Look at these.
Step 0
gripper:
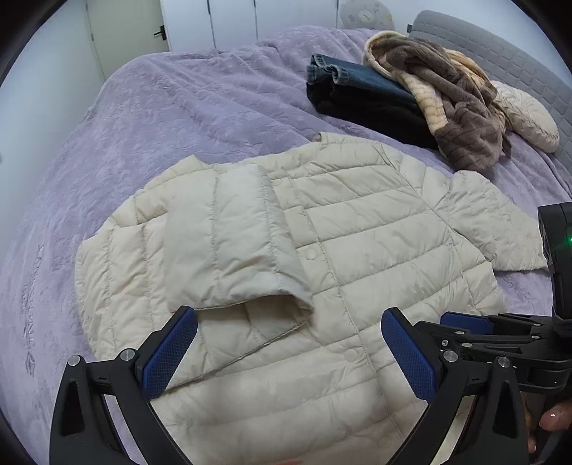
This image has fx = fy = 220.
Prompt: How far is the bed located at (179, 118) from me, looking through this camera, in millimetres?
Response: 385 mm

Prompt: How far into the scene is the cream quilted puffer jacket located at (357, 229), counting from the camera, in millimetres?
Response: 205 mm

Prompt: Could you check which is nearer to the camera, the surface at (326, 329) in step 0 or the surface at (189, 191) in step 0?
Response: the surface at (326, 329) in step 0

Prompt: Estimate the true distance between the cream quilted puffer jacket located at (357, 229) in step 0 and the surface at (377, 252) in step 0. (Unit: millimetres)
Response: 29 mm

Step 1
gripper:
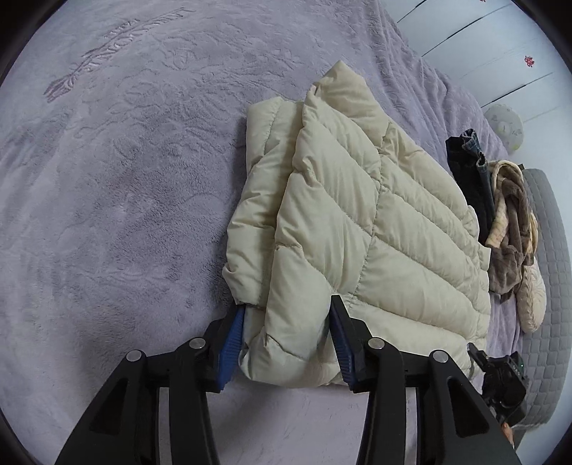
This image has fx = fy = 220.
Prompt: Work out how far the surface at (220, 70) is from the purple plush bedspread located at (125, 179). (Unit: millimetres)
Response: 141 mm

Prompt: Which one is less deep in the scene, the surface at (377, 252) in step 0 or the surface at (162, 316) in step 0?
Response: the surface at (162, 316) in step 0

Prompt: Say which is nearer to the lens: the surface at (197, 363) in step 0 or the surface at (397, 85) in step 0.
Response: the surface at (197, 363) in step 0

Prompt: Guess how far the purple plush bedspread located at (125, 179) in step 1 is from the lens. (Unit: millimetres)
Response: 112 mm

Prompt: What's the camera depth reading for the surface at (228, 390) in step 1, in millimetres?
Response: 117 mm

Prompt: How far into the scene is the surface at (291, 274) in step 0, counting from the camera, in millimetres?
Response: 164 mm

